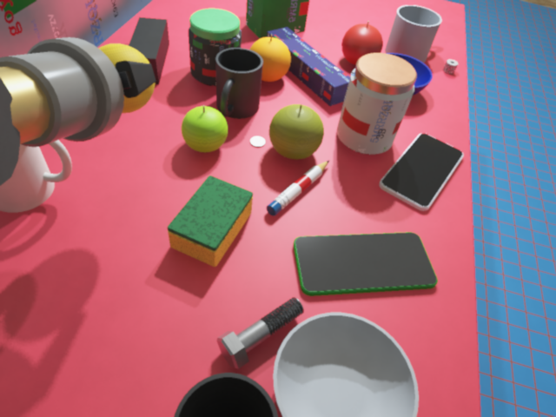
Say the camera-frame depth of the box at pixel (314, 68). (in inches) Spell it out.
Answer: twenty-seven inches
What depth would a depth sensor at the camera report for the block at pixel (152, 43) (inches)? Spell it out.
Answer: twenty-six inches
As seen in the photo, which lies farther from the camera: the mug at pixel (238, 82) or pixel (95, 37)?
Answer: pixel (95, 37)
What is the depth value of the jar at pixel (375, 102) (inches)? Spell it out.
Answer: twenty-one inches
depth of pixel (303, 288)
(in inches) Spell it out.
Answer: eighteen inches
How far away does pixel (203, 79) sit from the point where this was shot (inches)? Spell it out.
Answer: twenty-seven inches
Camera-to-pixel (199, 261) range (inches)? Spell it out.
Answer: eighteen inches
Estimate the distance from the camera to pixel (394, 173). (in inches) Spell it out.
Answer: twenty-three inches
